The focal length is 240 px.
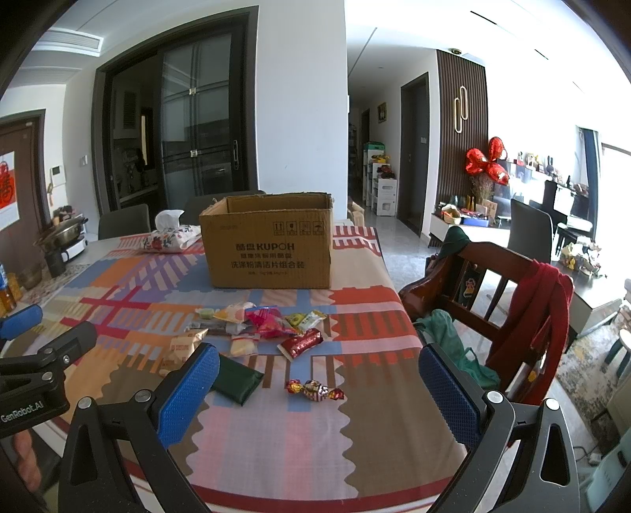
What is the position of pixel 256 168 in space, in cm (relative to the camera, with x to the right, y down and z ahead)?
(-40.7, -66.5, 143.3)

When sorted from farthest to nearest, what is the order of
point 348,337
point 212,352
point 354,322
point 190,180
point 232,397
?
point 190,180
point 354,322
point 348,337
point 232,397
point 212,352

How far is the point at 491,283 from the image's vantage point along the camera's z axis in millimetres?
1803

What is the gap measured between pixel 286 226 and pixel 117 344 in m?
0.351

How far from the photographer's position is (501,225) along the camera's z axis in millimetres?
2123

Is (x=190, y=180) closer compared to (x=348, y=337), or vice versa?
(x=348, y=337)

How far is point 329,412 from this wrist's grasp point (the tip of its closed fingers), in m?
0.146

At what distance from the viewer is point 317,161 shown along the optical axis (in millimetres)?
1442

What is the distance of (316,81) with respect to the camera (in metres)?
1.186

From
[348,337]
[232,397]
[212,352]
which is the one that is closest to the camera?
[212,352]

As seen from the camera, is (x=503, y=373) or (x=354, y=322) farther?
(x=503, y=373)

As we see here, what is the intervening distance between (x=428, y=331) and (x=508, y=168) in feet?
9.205

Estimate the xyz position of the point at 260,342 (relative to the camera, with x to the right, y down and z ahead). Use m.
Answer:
(-0.081, 0.097, 0.318)

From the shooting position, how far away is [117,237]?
887mm

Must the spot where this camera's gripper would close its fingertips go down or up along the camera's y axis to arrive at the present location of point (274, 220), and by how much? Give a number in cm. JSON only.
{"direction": "up", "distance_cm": 11.7}

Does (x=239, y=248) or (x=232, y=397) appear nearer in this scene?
(x=232, y=397)

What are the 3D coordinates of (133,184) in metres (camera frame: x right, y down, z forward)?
(-2.398, -1.131, 2.300)

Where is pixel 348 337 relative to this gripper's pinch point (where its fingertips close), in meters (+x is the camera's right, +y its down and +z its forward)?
(0.039, 0.054, 0.199)

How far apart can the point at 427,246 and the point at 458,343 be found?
91.52 inches

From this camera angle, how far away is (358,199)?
4331 millimetres

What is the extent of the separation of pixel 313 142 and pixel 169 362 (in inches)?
58.04

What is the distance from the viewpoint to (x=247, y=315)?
0.340 meters

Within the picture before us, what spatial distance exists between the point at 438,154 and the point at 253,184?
1.893 metres

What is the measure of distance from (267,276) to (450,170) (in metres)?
2.510

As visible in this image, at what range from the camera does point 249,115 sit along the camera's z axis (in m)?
1.262

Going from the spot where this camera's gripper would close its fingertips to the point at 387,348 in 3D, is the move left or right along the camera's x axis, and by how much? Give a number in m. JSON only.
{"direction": "right", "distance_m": 0.090}

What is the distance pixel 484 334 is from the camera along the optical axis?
1.552ft
